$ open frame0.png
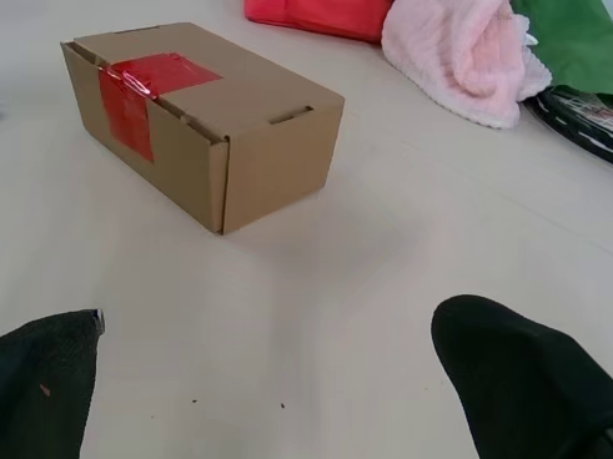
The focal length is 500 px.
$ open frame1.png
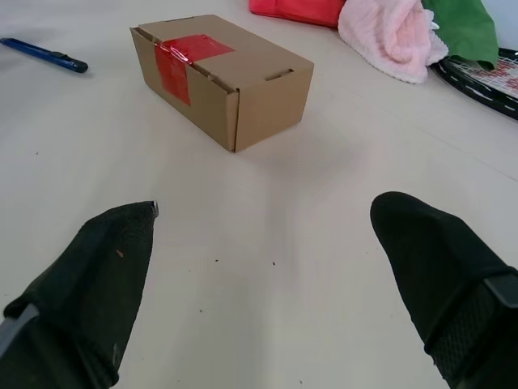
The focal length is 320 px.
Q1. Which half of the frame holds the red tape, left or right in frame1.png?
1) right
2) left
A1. 2

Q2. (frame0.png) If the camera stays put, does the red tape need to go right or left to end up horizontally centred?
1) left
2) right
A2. 2

